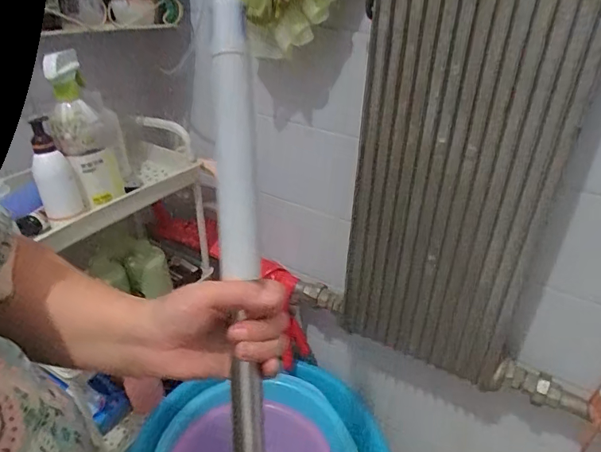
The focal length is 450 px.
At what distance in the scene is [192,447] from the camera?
829 millimetres

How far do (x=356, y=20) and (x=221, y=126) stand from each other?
0.360m

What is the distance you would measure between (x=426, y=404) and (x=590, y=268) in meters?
0.408

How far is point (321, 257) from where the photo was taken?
2.824 ft

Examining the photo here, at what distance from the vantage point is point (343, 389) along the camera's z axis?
2.921 feet

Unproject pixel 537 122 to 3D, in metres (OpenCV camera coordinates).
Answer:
(0.242, -0.106, 0.462)

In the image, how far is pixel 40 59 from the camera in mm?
574

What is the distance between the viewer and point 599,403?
1.925ft

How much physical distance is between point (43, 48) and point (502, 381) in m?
0.762

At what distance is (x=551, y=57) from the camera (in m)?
0.440

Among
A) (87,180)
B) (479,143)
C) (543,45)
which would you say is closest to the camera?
(543,45)

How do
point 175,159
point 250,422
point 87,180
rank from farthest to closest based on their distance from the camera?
point 175,159, point 87,180, point 250,422

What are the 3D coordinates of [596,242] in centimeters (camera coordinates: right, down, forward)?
(37.7, 2.1, 57.6)

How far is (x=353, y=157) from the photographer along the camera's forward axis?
0.710 meters

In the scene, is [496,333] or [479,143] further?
[496,333]

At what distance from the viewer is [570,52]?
0.436 metres

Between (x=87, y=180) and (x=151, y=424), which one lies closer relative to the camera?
(x=87, y=180)

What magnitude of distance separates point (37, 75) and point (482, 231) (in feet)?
1.991

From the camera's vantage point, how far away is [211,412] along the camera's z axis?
2.744 ft

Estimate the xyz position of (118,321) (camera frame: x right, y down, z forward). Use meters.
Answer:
(-0.136, 0.071, 0.338)

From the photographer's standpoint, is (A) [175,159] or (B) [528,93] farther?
(A) [175,159]

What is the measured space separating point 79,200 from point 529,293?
62.1cm

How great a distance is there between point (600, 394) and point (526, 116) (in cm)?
38.3
